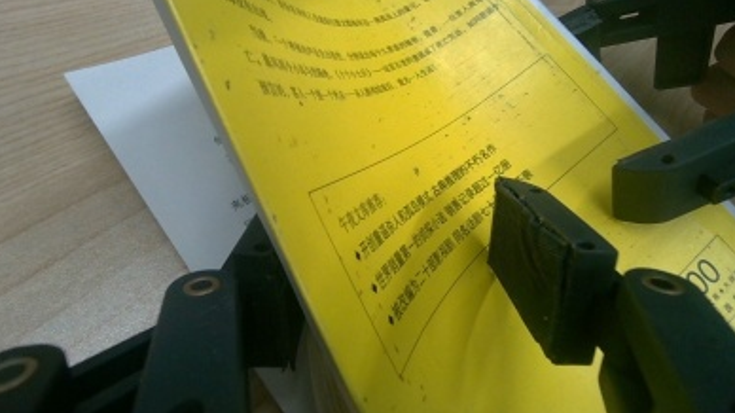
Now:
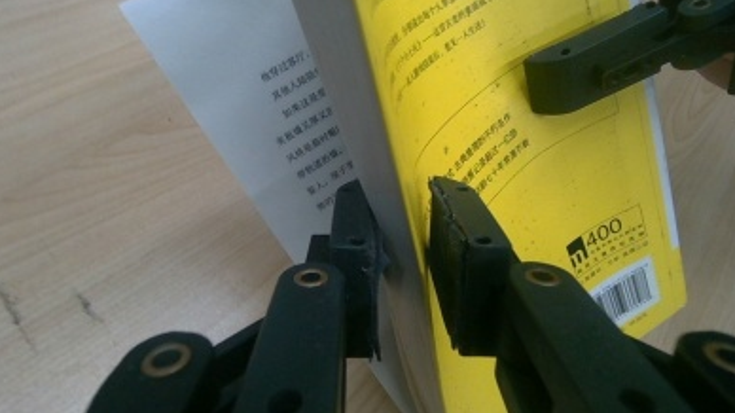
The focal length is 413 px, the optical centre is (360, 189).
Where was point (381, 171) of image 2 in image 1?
moved
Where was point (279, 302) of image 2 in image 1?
on the gripper
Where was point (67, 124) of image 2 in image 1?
out of view
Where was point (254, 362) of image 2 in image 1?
on the gripper
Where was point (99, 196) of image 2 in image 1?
out of view
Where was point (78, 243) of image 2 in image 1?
out of view
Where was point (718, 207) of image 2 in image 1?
out of view
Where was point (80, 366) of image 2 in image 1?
out of view
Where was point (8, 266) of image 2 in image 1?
out of view
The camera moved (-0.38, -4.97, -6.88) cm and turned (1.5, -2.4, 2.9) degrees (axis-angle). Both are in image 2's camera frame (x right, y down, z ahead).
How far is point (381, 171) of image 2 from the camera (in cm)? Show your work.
Match in image 1: it moved, so can't triangulate
Estimated depth ≈ 8.6 cm
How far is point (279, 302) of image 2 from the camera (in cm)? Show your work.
Match in image 1: it moves with the camera, so can't triangulate
Estimated depth ≈ 6.6 cm
